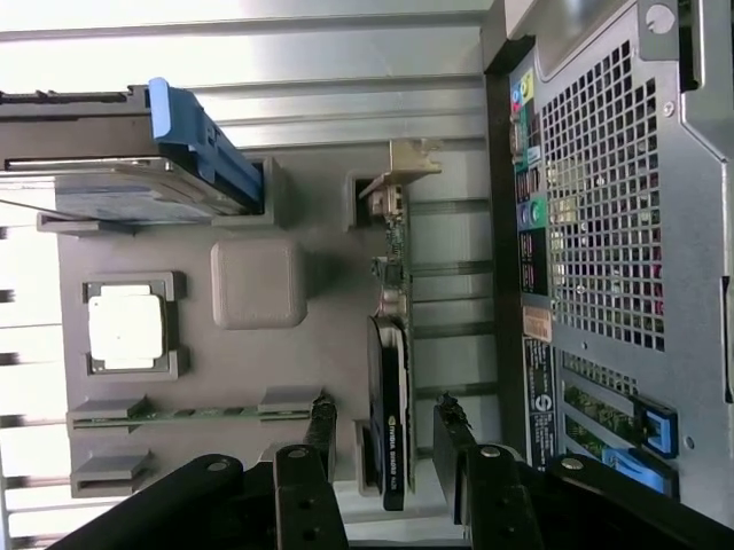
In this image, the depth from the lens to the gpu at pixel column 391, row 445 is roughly 21.1cm.
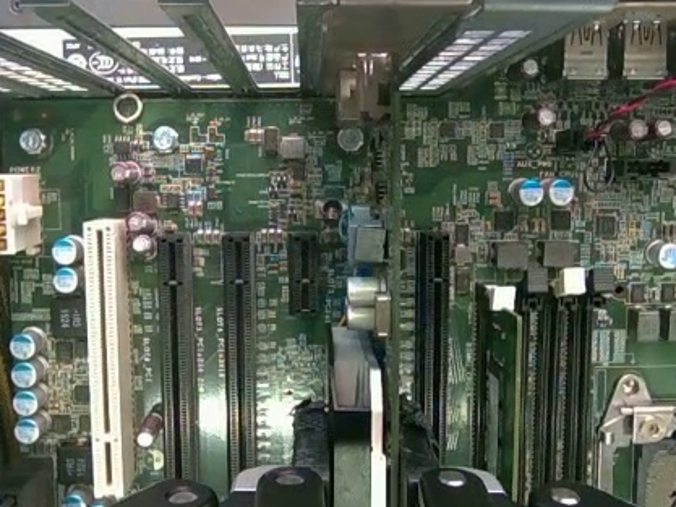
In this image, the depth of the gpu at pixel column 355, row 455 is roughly 13.3cm.
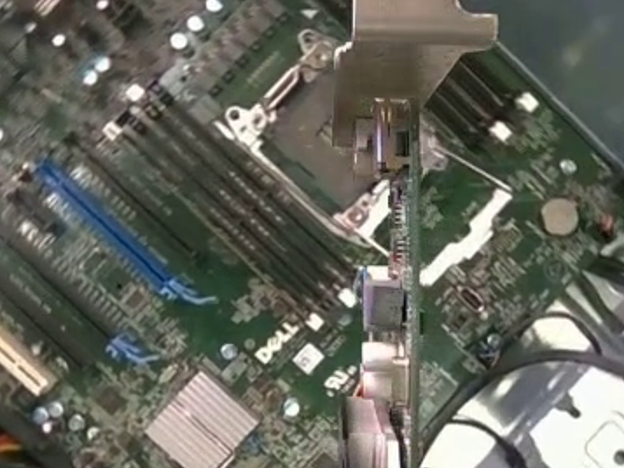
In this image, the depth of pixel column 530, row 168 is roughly 36.6cm.
